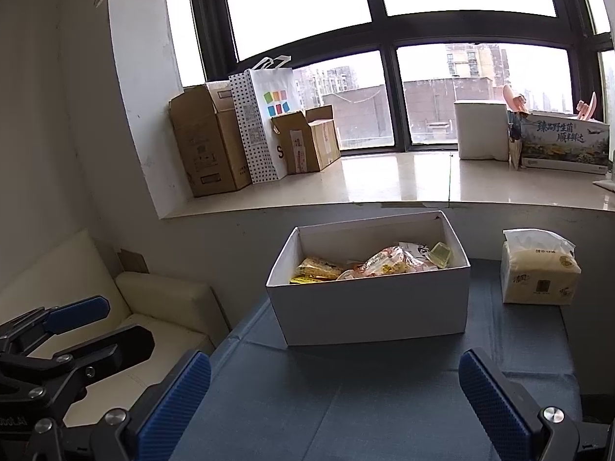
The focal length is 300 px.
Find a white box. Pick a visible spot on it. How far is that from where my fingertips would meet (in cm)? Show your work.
Where the fingertips would meet: at (334, 349), depth ≈ 12.9 cm
White box: at (420, 303), depth ≈ 40.8 cm
Ahead = object depth - fingertip depth = 40.8 - 12.9 = 27.9 cm
Right of the fingertips ≈ 12.3 cm
Down from the fingertips ≈ 1.6 cm
Distance = √(ahead² + right² + down²) = √(27.9² + 12.3² + 1.6²) = 30.5 cm
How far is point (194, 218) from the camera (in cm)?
85.1
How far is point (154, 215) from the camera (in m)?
0.93
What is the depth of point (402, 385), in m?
0.38
